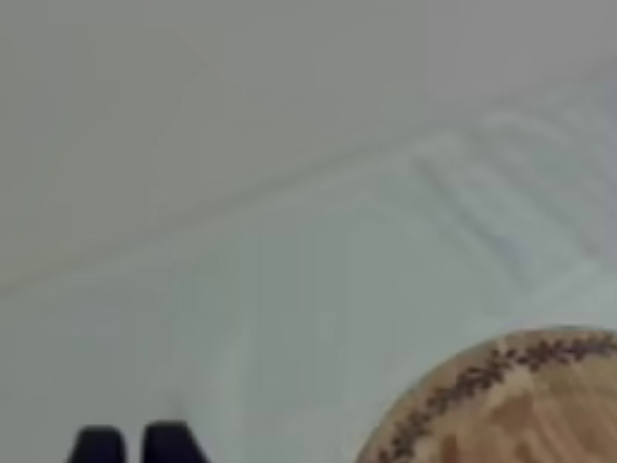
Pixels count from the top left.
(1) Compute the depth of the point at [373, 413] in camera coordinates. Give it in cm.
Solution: 63.1 cm
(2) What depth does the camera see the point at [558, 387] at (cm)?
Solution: 63.5 cm
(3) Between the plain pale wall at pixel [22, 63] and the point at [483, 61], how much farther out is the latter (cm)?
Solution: 21.9 cm
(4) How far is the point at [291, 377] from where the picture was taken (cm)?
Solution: 65.6 cm
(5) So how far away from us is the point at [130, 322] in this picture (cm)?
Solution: 70.2 cm
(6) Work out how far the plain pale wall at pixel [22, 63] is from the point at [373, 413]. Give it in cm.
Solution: 34.3 cm
